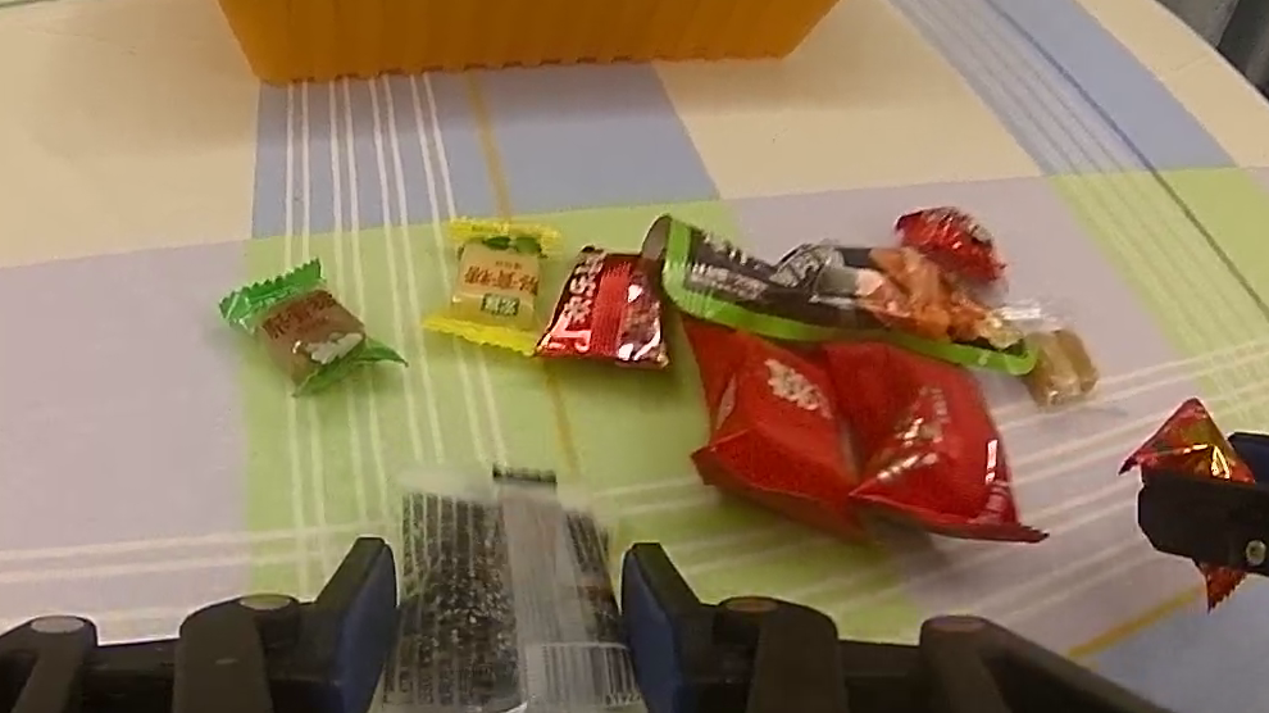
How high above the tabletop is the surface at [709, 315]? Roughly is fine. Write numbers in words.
Thirty millimetres
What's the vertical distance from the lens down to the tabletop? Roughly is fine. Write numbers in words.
One hundred ninety-one millimetres
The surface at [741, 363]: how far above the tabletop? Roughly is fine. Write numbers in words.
Twenty-six millimetres
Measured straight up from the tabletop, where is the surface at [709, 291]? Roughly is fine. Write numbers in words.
Thirty-four millimetres
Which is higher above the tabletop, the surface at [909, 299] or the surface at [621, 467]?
The surface at [909, 299]
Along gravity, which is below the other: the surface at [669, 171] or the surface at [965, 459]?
The surface at [669, 171]
